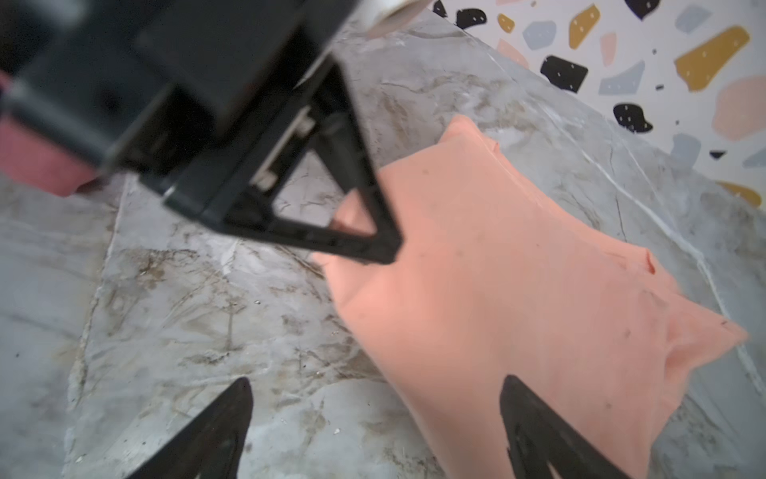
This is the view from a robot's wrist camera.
Question: Compared with the jaws, is the cloth at pixel (589, 350) on the left or the right?
Answer: Right.

